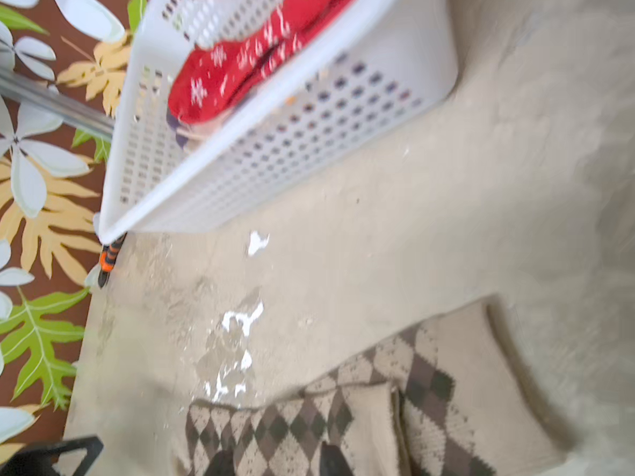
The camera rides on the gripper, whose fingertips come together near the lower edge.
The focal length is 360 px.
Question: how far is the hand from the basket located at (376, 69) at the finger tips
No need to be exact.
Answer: Approximately 0.16 metres

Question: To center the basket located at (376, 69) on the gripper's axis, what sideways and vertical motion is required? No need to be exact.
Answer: Right 0.05 metres / up 0.09 metres

